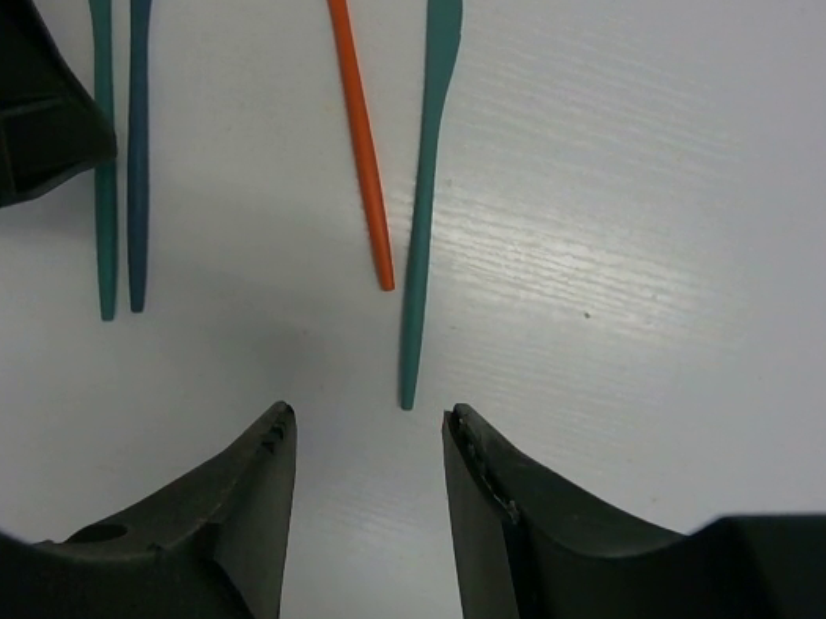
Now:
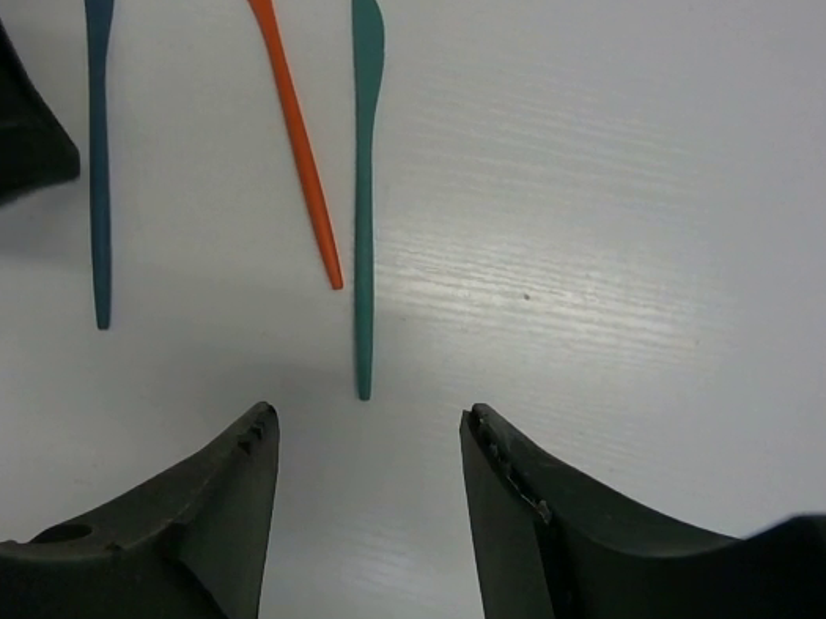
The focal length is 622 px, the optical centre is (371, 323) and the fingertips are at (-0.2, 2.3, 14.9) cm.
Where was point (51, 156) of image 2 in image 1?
[88, 139]
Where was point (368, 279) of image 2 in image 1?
[422, 285]
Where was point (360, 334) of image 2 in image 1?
[407, 341]
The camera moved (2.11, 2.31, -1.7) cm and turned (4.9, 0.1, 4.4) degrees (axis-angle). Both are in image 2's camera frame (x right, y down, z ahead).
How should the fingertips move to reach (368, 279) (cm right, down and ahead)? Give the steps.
Same point in image 1: (422, 285)
Lens distortion: small
Corrected for the turn = (422, 285) rotated by (-4.9, -0.1, -4.4) degrees = (420, 334)
Parallax in y = 334 − 279 = 55 px
Pixels from centre = 334 − 323 = 11 px
Depth = (focal length × move down − pixels from centre × move ahead) ÷ parallax = (622 × 2.31 − 11 × (-1.7)) ÷ 55 = (1436.82 − (-18.7)) ÷ 55 = 1455.52 ÷ 55 = 26.5 cm
Right of the camera = (x − centre x) × depth ÷ focal length = (368 − 371) × 26.5 ÷ 622 = -0.1 cm
Down from the camera = (y − centre y) × depth ÷ focal length = (279 − 323) × 26.5 ÷ 622 = -1.9 cm
Offset = (right, down, depth) − fingertips = (-0.1, -1.9, 26.5) − (-0.2, 2.3, 14.9) = (0.1, -4.2, 11.6) cm
Between the fingers? no
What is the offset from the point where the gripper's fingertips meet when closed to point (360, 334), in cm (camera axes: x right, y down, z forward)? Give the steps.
Same point in image 1: (407, 341)
Lens distortion: small
Corrected for the turn = (407, 341) rotated by (-4.9, -0.1, -4.4) degrees = (409, 392)
Parallax in y = 392 − 334 = 58 px
Pixels from centre = 392 − 323 = 69 px
Depth = (focal length × move down − pixels from centre × move ahead) ÷ parallax = (622 × 2.31 − 69 × (-1.7)) ÷ 58 = (1436.82 − (-117.3)) ÷ 58 = 1554.12 ÷ 58 = 26.8 cm
Right of the camera = (x − centre x) × depth ÷ focal length = (360 − 371) × 26.8 ÷ 622 = -0.5 cm
Down from the camera = (y − centre y) × depth ÷ focal length = (334 − 323) × 26.8 ÷ 622 = 0.5 cm
Offset = (right, down, depth) − fingertips = (-0.5, 0.5, 26.8) − (-0.2, 2.3, 14.9) = (-0.3, -1.8, 11.9) cm
Between the fingers? no
